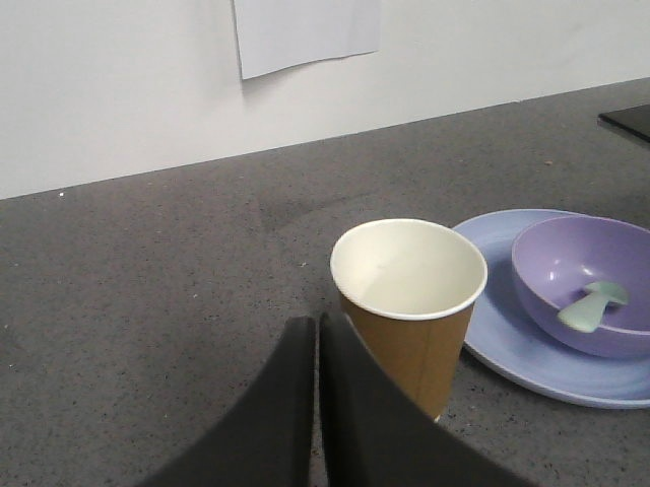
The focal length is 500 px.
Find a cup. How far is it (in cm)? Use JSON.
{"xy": [409, 276], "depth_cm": 33.4}
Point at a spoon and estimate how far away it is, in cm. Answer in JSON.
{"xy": [583, 315], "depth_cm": 31.7}
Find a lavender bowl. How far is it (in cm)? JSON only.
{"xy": [563, 254], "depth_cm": 43.9}
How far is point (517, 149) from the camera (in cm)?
66.4
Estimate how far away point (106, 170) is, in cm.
65.3
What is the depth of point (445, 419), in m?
0.342
